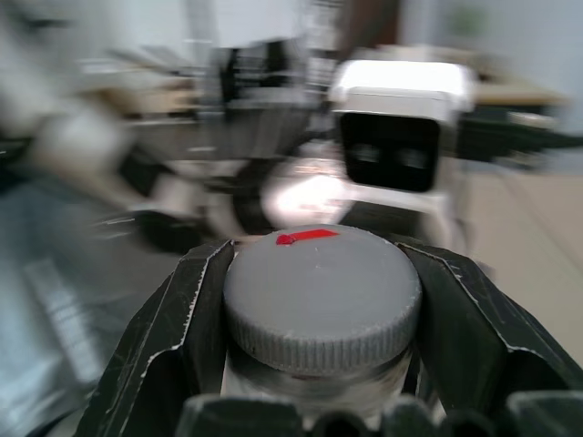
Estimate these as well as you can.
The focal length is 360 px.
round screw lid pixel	322,291
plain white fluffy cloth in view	no
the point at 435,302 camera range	8cm
